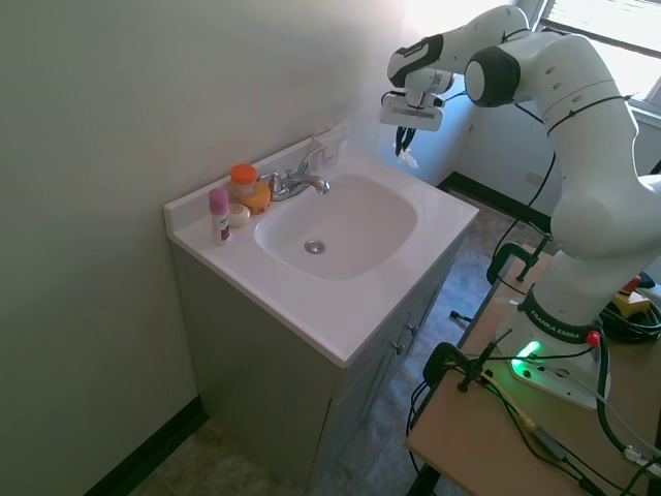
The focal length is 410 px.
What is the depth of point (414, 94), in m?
1.176
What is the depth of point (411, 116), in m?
1.235
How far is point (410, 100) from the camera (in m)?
1.189
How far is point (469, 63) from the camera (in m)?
0.870
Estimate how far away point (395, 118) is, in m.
1.232
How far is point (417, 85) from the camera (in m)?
1.072
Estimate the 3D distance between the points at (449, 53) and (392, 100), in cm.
32.4
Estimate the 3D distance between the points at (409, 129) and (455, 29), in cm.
40.0
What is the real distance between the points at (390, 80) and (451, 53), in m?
0.223
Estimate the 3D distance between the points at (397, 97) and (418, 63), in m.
0.248
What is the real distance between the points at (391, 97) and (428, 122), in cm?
14.0
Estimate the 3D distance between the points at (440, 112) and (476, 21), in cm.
39.6
